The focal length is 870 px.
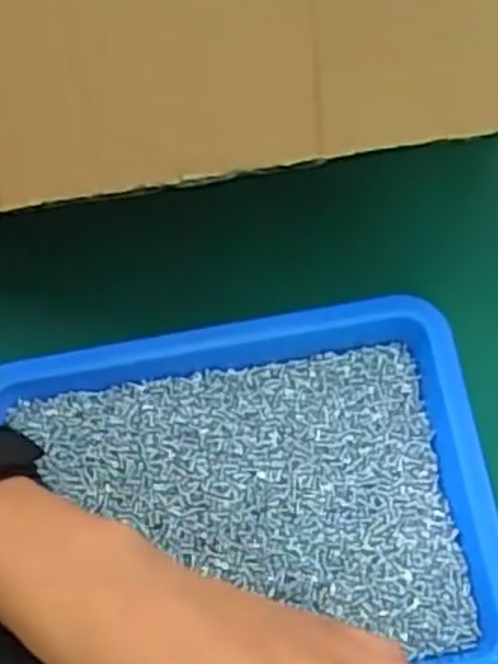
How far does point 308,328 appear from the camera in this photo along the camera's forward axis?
402 mm

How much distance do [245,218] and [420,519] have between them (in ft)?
0.576

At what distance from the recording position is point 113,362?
39.5 cm

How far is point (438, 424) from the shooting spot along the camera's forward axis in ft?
1.293

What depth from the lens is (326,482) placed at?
38.7 cm

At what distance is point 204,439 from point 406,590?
0.112 metres

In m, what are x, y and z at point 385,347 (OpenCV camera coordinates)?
(0.063, 0.009, 0.412)

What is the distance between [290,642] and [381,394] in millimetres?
167

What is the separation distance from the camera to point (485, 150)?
0.408m

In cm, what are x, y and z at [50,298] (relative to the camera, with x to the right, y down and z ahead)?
(-10.1, -1.5, 45.2)

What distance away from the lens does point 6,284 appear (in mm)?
446

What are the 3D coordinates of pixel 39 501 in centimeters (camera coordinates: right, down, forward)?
(-7.0, 5.7, 28.5)

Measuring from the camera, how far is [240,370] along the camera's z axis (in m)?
0.407

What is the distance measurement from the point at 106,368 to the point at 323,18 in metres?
0.163

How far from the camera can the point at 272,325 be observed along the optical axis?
0.400 metres

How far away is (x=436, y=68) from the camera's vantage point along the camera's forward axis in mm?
357

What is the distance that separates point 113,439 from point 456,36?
0.208 meters
